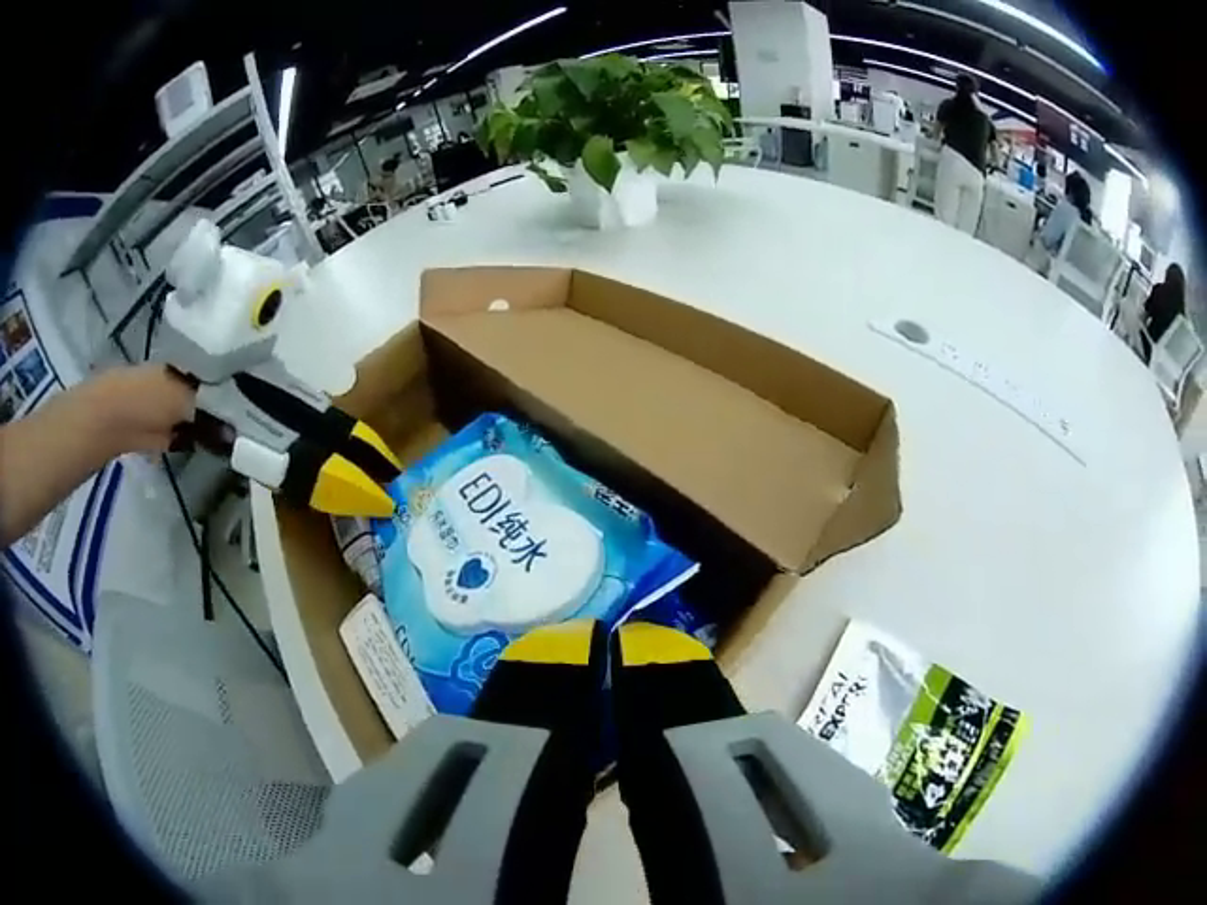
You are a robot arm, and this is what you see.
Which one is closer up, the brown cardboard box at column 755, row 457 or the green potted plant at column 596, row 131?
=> brown cardboard box
